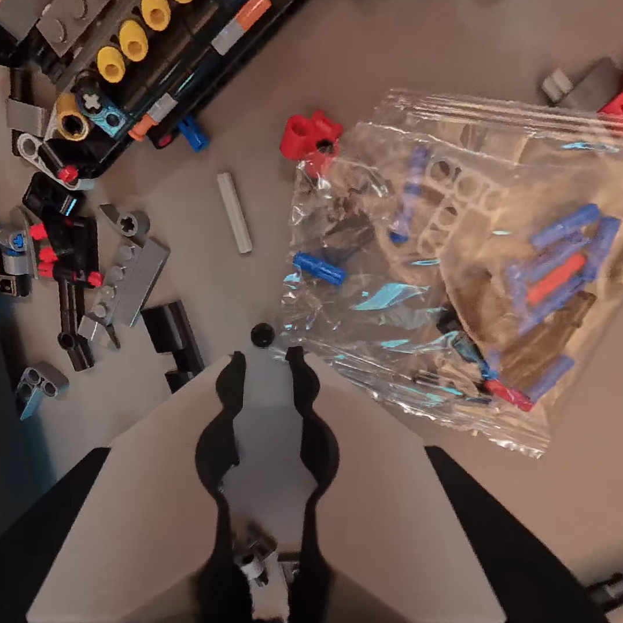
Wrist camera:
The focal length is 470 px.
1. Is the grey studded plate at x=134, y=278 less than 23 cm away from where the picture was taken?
Yes
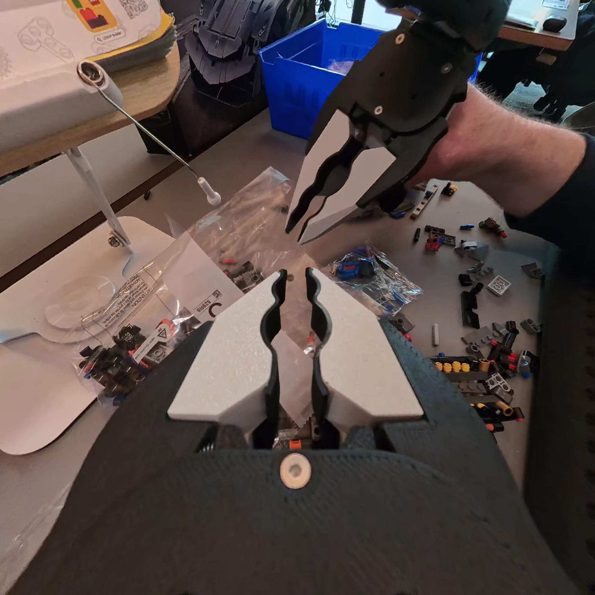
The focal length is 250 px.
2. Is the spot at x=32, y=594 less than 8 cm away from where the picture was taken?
Yes
